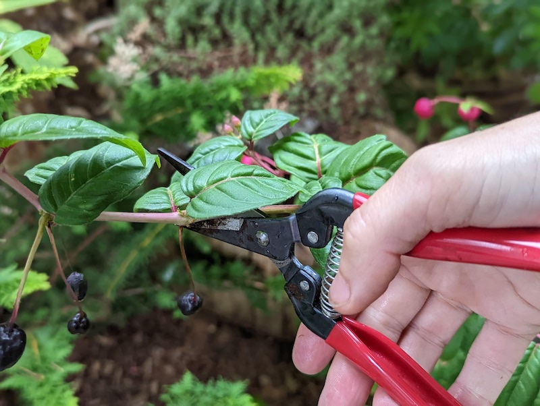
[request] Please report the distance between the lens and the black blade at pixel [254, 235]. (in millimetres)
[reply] Roughly 246 mm.
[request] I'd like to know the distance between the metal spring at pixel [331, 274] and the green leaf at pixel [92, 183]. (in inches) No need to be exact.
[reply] Roughly 4 in.
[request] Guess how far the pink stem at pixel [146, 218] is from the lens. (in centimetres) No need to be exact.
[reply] Roughly 24 cm.
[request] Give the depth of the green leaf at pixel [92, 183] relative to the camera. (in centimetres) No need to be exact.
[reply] Roughly 23 cm.
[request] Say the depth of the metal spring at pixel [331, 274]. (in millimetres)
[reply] Roughly 251 mm.
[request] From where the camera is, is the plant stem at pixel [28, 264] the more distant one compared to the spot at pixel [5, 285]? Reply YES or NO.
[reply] NO.
